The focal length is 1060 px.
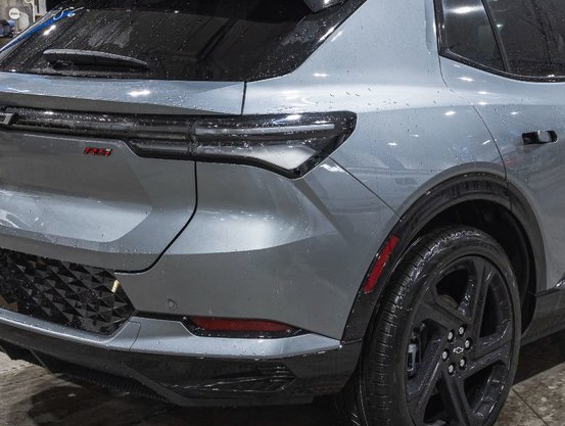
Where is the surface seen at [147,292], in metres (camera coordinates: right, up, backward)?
(-0.36, -0.21, -2.85)

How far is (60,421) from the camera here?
3.79 m

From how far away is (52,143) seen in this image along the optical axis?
118 inches

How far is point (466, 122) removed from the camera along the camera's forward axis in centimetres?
321

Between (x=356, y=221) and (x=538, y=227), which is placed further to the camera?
(x=538, y=227)

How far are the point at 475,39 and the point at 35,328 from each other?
1.66 m

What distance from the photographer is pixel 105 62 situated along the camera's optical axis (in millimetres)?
3155

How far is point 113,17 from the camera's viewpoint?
338 centimetres

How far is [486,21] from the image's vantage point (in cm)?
351

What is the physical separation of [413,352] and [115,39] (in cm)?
132

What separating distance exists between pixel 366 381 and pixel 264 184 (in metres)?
0.70

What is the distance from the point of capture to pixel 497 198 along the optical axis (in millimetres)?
3316

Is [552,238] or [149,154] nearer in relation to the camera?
[149,154]

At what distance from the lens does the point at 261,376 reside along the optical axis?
285 centimetres

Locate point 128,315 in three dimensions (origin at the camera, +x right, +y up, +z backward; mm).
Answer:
(-419, -279, -2914)

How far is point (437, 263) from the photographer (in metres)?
3.11

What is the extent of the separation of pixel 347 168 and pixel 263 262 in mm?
348

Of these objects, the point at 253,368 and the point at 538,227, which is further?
the point at 538,227

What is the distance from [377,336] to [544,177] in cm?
89

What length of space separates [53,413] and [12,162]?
1.14m

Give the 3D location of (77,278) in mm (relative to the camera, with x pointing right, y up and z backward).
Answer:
(-574, -184, -3009)
